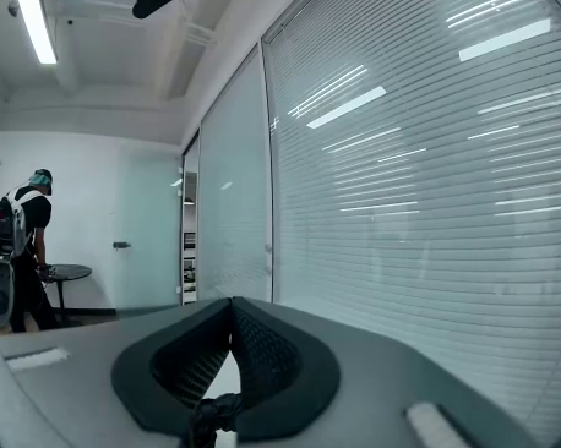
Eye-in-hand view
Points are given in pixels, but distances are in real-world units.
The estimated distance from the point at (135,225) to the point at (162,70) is 2.28 metres.
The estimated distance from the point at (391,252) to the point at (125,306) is 2.99 metres.
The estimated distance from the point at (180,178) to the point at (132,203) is 0.82 metres.
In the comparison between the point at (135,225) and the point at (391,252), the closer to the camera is the point at (391,252).
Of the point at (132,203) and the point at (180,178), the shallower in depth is the point at (132,203).
